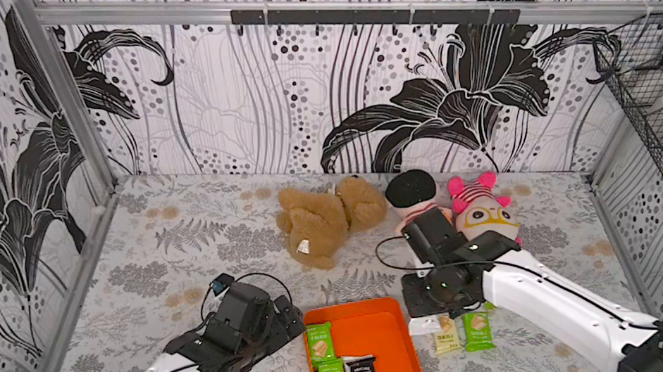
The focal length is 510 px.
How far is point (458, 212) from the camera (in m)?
1.11
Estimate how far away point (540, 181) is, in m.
1.24
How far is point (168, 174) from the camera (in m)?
1.26
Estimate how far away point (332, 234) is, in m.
1.03
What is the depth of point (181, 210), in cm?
118.1
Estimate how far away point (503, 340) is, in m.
0.97
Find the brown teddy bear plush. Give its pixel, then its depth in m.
(317, 226), 1.012 m
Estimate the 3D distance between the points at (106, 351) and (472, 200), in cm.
79.8
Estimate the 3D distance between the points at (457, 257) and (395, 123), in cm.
60.2
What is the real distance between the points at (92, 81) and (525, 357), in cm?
101.5
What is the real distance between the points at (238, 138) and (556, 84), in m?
0.70
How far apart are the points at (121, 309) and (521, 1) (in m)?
0.96
